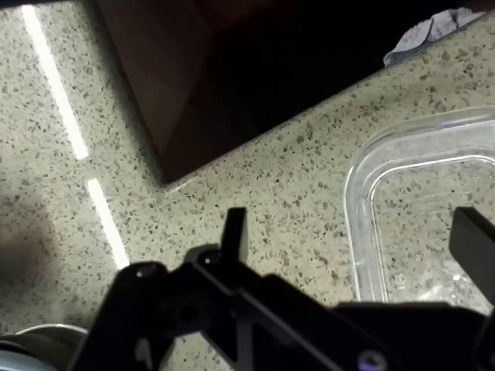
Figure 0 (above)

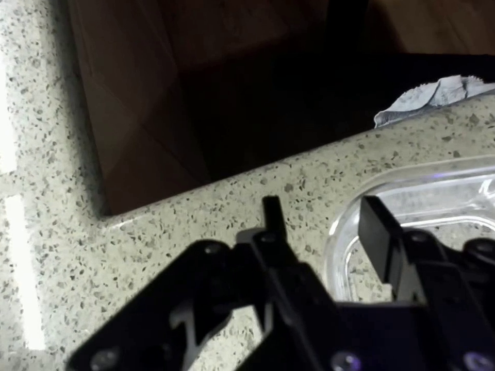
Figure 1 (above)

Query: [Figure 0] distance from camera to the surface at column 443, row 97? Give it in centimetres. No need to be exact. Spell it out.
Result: twenty-six centimetres
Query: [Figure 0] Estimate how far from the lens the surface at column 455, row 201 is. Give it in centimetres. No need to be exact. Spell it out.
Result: twenty-six centimetres
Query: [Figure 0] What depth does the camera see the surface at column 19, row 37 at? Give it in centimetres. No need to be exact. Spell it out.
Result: thirty-nine centimetres
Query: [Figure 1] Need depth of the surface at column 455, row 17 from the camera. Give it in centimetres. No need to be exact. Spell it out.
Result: one hundred nineteen centimetres
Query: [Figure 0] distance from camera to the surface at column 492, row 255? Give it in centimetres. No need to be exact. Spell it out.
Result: twelve centimetres
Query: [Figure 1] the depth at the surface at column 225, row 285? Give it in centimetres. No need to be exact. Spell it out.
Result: twelve centimetres
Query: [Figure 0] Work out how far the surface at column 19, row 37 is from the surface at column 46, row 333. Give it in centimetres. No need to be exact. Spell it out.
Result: twenty-eight centimetres
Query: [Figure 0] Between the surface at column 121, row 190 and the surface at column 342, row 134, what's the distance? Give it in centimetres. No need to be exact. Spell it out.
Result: nineteen centimetres
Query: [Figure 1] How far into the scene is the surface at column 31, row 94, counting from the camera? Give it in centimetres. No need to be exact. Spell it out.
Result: twenty-seven centimetres
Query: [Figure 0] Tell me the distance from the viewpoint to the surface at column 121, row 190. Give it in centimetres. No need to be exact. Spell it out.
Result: thirty-four centimetres
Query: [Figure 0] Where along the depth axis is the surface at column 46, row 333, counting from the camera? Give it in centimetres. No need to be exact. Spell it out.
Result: thirty centimetres
